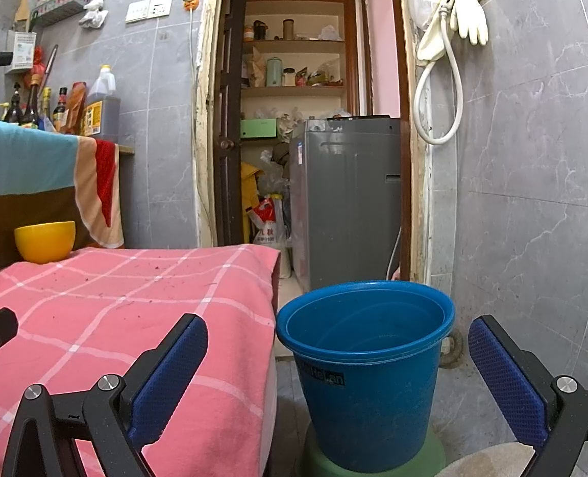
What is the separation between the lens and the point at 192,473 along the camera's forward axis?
0.137 m

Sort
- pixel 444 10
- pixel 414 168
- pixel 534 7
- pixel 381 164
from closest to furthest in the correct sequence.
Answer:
pixel 534 7
pixel 444 10
pixel 414 168
pixel 381 164

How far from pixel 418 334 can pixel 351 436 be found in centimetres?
21.4

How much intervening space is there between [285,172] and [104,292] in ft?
5.345

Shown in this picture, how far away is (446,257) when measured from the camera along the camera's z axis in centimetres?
99.7

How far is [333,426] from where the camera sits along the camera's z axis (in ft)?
1.325

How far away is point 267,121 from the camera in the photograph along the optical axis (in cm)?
197.2

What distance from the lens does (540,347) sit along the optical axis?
0.547 meters

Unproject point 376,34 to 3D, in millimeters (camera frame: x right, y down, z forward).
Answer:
(492, -1310, 1654)

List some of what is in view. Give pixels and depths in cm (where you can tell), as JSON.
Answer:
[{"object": "pink checked cloth", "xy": [133, 303], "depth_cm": 29.6}, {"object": "yellow bowl", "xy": [45, 240]}, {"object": "blue bucket", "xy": [367, 374], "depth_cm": 34.0}]

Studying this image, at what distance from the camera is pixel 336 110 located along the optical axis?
217.9 cm

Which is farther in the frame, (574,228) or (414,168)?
(414,168)

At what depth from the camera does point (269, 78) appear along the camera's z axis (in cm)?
205.7

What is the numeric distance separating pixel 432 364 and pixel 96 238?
0.781 metres

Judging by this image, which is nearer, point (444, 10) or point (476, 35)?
point (476, 35)

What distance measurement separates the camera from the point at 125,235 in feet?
3.047

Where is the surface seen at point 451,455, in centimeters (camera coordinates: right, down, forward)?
(34.3, 51.6, 53.2)

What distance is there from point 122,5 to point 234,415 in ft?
4.119
